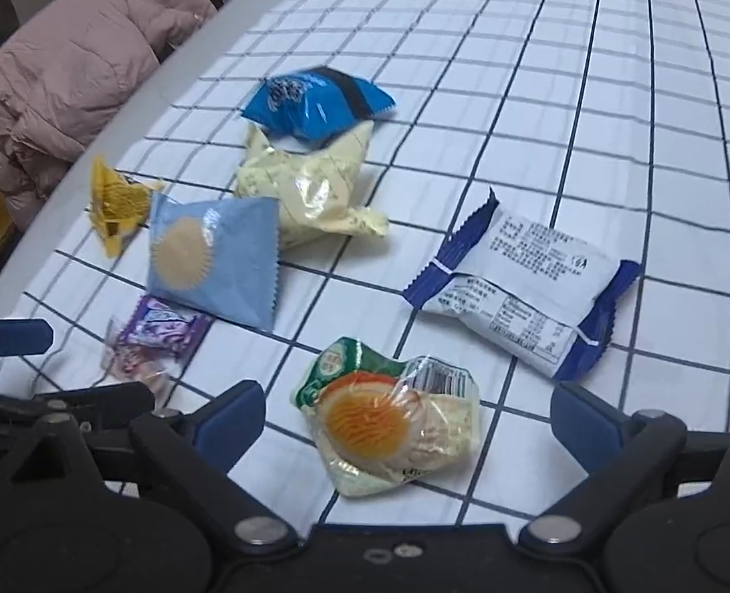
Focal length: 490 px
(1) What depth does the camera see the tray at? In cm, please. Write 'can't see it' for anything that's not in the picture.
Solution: can't see it
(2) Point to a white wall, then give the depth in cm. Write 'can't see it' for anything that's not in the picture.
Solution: can't see it
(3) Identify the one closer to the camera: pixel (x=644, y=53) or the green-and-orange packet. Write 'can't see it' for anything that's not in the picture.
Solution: The green-and-orange packet.
